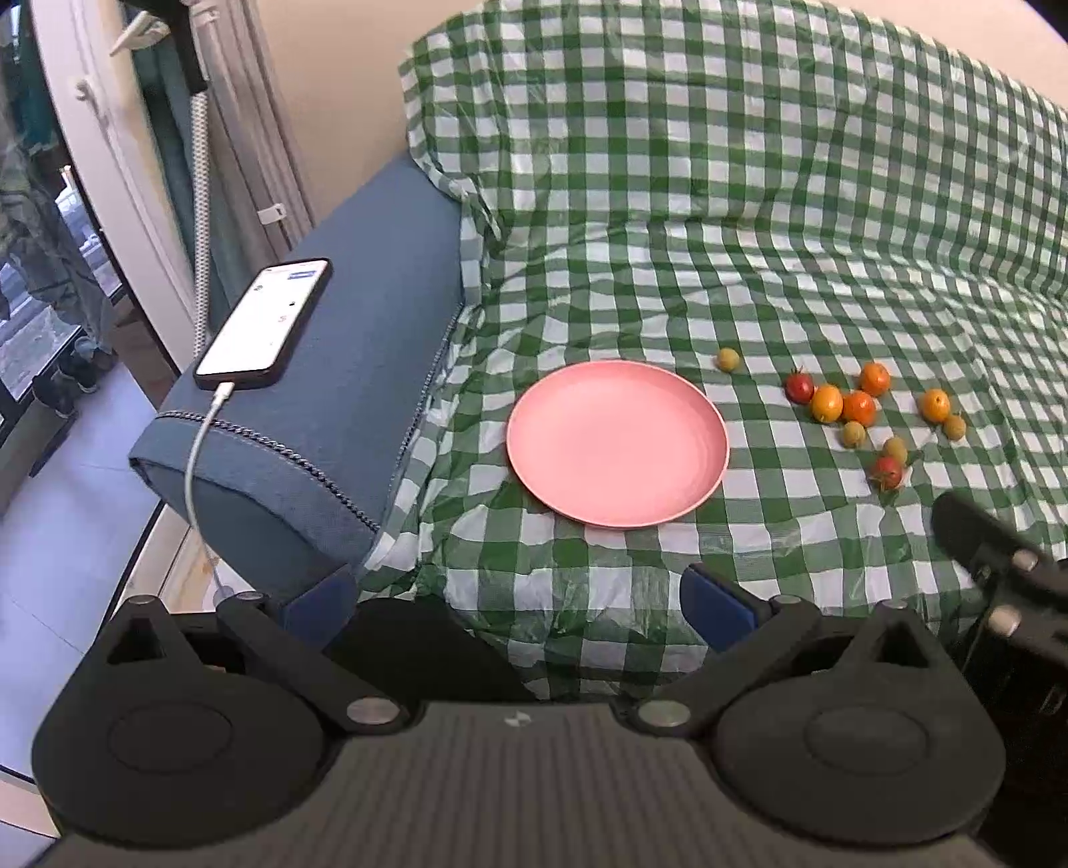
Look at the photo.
<question>Which of the smaller orange located at (858, 408) or the phone would a right-to-left scan of the image pass over first?</question>
<answer>the smaller orange</answer>
<question>If a pointer landed on the smaller orange located at (858, 408) when it was meant for the phone, which direction would correct it, left or right?</question>
<answer>left</answer>
